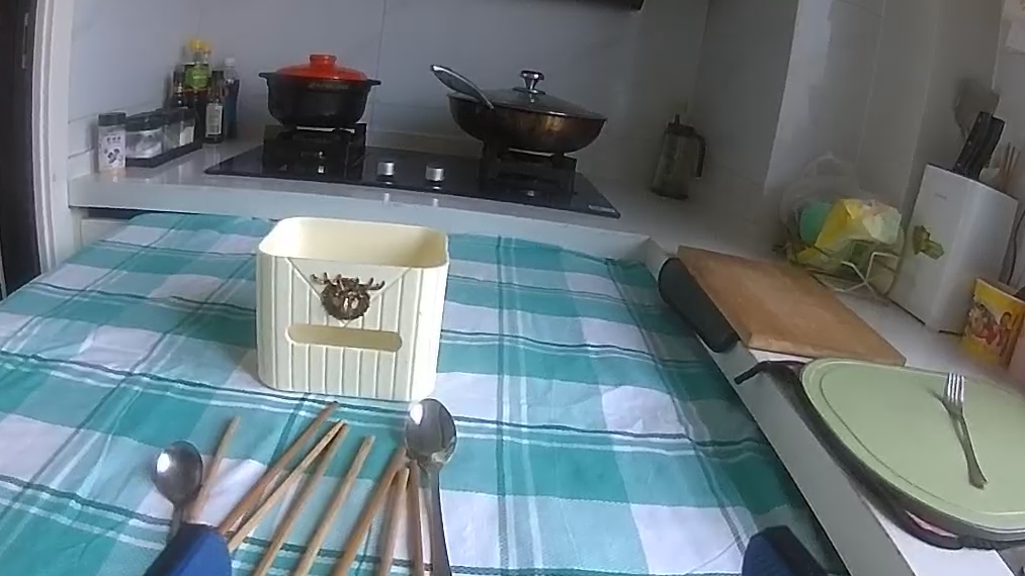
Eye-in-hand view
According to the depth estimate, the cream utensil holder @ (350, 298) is 48.9 centimeters from the camera.
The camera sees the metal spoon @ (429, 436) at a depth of 47.0 centimeters.
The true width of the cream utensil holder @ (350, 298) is 15.5 centimeters.
